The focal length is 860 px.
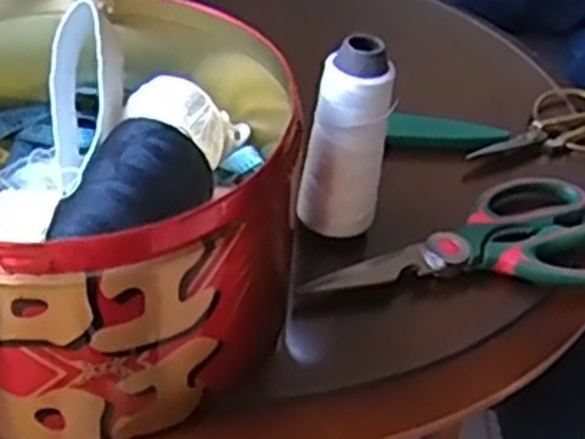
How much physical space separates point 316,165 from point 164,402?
6.39 inches

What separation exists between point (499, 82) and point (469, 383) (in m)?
0.357

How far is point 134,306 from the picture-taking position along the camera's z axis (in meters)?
0.316

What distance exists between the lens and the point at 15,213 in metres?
0.377

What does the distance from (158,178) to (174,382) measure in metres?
0.090

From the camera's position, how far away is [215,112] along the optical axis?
44.9 centimetres

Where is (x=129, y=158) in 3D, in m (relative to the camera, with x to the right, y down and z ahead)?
(-0.073, -0.027, 0.381)

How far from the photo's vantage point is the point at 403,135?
0.573 m

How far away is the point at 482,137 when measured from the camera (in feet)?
1.885

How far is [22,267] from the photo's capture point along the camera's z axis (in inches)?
11.48

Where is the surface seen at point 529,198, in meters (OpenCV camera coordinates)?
(0.143, -0.012, 0.539)

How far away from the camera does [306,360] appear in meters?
0.545

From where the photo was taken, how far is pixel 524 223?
497 millimetres

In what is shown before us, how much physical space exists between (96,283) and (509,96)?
490 millimetres

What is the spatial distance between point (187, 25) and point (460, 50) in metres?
0.338

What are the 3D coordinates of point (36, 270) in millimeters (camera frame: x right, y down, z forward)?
(-89, 18, 292)

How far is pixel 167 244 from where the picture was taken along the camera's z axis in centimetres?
31.1

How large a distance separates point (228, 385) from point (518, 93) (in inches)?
16.37
